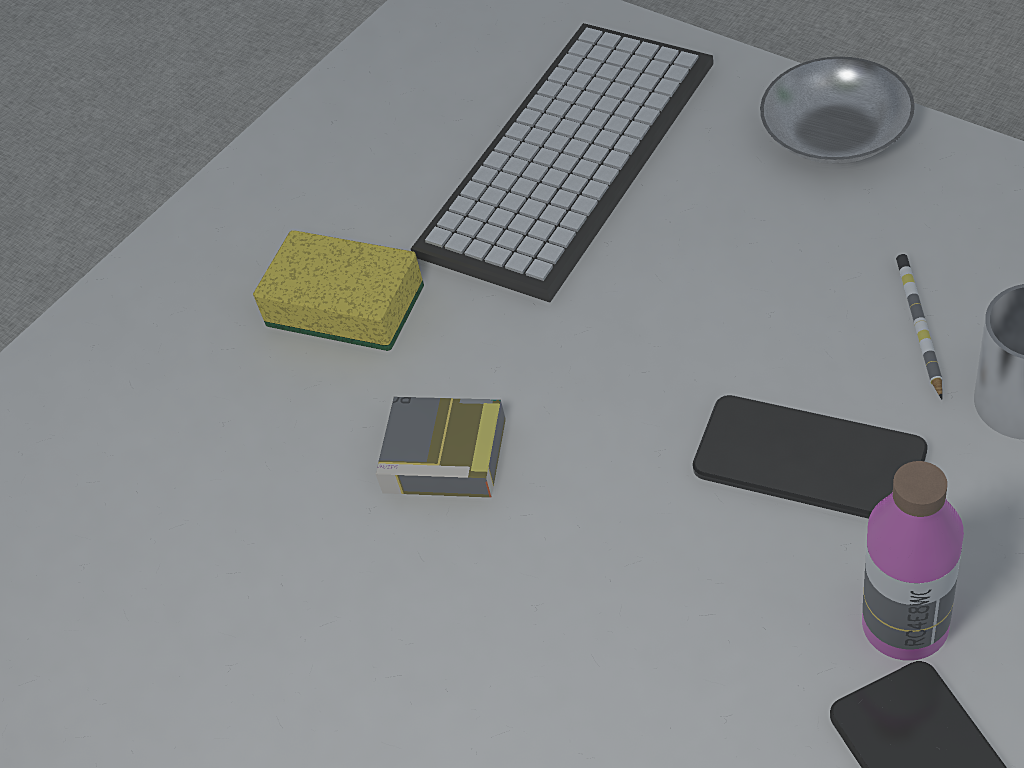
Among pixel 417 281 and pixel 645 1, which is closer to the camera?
pixel 417 281

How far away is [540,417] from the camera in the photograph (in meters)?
1.17

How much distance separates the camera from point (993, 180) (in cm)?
124.7

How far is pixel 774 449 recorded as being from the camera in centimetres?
110.7

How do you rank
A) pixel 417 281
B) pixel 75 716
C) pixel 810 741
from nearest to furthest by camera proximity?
pixel 810 741, pixel 75 716, pixel 417 281

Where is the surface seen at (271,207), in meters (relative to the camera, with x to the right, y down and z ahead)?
(-0.208, -0.152, 1.348)

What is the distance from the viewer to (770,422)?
112.2cm

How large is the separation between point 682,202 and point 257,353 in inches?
14.44

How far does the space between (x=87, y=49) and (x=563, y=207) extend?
5.267 ft

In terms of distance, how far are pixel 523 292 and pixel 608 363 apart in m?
0.10

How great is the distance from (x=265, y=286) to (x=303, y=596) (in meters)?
0.27

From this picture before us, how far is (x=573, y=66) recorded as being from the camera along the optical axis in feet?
4.53

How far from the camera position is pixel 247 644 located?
1.08 m

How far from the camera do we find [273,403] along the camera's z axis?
121.1 centimetres

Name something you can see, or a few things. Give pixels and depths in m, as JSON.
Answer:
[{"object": "box", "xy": [441, 447], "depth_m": 1.128}, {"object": "bowl", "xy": [837, 109], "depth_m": 1.317}]

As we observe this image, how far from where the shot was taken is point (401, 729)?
102.3 centimetres

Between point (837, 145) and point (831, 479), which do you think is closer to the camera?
point (831, 479)

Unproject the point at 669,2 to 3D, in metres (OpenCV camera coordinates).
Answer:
(0.251, -0.608, 2.486)
